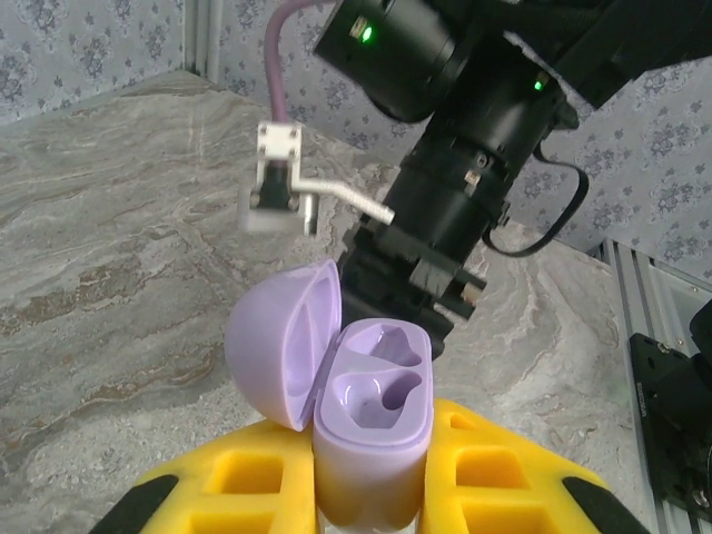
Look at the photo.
Prompt: What's the camera's distance to the lilac charging case at (373,406)?
Response: Around 3.1 inches.

Prompt: What's the camera's distance to the spot at pixel (478,429)?
Response: Around 3.0 inches.

Prompt: What's the camera's distance to the spot at pixel (141,238)?
Response: Around 16.1 inches.

Prompt: What's the camera's distance to the spot at pixel (405,436)?
Response: Around 2.6 inches.

Prompt: What's the camera's distance to the spot at pixel (193,485)?
Response: Around 2.4 inches.

Prompt: What's the camera's distance to the spot at pixel (476,171)?
Response: Around 8.5 inches.

Prompt: I need to know if the spot at pixel (417,111) is closer than 5.3 inches to the camera.
Response: no

Prompt: distance from camera to the spot at pixel (269,358)?
Response: That's 2.6 inches.

